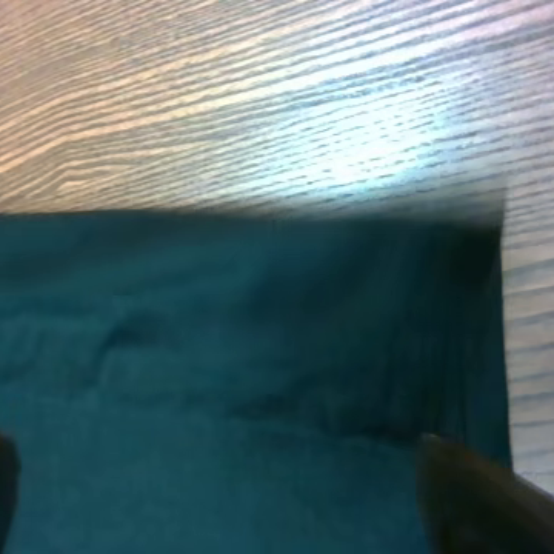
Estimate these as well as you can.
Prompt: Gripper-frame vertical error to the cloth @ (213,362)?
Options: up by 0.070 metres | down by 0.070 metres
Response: down by 0.070 metres

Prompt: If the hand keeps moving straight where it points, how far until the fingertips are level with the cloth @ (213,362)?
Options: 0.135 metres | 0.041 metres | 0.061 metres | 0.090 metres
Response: 0.135 metres

